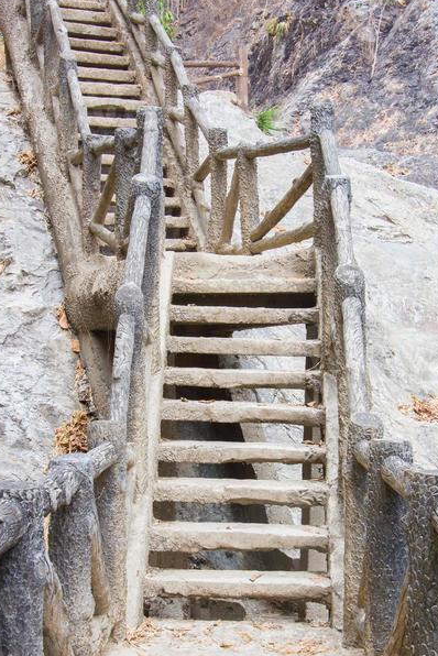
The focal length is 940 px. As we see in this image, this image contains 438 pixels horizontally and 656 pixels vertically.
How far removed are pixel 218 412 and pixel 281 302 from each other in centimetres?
197

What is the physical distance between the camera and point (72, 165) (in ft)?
27.2

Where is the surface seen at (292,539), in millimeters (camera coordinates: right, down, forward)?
(410, 1186, 5184)

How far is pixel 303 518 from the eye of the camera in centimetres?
769

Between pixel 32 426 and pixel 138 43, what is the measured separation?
5.31 m

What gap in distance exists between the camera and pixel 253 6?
26684 millimetres

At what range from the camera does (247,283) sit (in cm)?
677

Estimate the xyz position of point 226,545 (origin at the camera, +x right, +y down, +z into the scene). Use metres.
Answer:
(0.04, 1.25, 5.32)

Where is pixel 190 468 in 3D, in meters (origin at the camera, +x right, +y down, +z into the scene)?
(-0.29, 1.44, 9.55)

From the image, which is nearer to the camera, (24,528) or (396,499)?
(24,528)

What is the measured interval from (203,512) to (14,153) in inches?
160

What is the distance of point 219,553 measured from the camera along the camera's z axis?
920 centimetres

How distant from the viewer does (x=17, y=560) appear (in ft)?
8.57

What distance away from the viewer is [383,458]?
3671 millimetres

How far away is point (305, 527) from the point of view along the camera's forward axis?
5439 millimetres

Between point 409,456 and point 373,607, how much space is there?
0.61m

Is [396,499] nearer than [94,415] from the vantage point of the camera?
Yes

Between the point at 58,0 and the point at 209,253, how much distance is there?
444 centimetres

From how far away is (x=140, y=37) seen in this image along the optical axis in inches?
418

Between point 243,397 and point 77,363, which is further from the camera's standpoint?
point 243,397

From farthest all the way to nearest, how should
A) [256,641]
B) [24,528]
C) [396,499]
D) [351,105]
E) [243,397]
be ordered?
[351,105] → [243,397] → [256,641] → [396,499] → [24,528]

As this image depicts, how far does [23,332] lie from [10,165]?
2207mm

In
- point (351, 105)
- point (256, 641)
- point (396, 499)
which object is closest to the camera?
point (396, 499)
